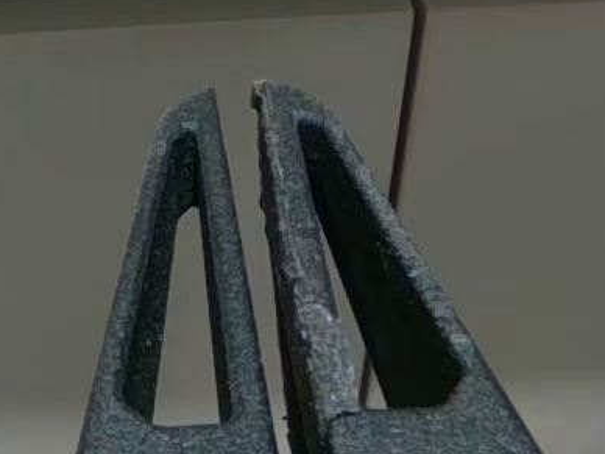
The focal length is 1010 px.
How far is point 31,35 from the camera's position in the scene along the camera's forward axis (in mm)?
213

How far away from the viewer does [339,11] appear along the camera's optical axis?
0.229m

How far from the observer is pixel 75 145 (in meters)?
0.235

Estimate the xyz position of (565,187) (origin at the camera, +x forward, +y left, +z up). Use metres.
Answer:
(0.277, -0.068, 0.011)

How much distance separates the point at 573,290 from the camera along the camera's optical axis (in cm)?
30.7

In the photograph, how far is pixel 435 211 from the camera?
0.912 ft

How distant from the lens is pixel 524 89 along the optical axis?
25.3cm

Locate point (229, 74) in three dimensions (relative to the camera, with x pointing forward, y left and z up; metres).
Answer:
(0.231, 0.018, 0.036)

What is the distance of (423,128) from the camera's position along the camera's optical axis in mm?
258

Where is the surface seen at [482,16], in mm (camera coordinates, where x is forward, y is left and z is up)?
(238, -41, 49)

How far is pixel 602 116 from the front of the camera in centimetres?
26.2

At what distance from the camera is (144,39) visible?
0.219 m
